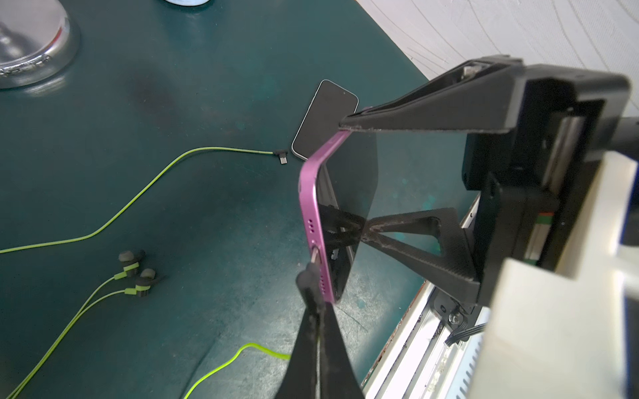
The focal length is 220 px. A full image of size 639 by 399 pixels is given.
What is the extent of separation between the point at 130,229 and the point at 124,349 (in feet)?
0.358

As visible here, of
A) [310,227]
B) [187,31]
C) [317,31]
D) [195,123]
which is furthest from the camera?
[317,31]

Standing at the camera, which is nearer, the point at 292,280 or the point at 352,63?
the point at 292,280

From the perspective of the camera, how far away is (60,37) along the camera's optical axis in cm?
26.4

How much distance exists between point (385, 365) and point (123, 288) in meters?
0.306

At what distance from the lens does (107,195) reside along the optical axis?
9.73 inches

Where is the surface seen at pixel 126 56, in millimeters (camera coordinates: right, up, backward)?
(-256, 173, -300)

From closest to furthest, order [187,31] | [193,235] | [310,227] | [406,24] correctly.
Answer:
1. [310,227]
2. [193,235]
3. [187,31]
4. [406,24]

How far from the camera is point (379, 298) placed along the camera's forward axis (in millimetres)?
300

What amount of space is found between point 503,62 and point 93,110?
0.390 metres

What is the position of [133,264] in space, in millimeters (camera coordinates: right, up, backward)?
(-186, -68, -228)

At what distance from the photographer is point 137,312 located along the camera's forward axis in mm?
225

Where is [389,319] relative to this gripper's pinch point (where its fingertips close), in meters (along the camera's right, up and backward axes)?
(0.096, -0.106, -0.200)

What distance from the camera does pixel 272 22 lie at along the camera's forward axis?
395 mm

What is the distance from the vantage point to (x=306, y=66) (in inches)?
15.25

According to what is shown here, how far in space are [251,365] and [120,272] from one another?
0.539ft

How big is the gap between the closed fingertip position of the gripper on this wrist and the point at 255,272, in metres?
0.190

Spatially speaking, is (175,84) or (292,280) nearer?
(292,280)

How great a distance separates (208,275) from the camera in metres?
0.252

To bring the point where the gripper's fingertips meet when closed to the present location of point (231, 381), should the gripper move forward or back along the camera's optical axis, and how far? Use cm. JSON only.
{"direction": "forward", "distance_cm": 13.4}

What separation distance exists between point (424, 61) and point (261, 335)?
60.0 cm

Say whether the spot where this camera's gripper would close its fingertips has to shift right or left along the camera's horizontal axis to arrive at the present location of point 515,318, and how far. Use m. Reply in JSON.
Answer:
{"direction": "right", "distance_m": 0.047}

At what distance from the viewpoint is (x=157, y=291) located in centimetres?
23.4

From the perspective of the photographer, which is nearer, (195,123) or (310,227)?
(310,227)

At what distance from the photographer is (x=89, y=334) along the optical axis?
210mm

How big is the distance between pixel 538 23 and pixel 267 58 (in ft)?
1.465

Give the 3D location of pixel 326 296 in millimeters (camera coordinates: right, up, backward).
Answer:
(6, -52, -120)
